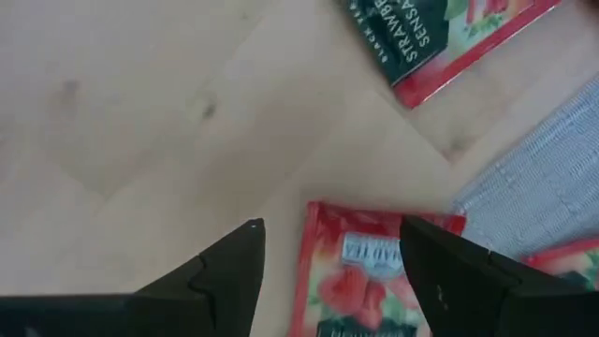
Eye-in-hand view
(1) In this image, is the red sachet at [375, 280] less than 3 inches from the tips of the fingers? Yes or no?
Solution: yes
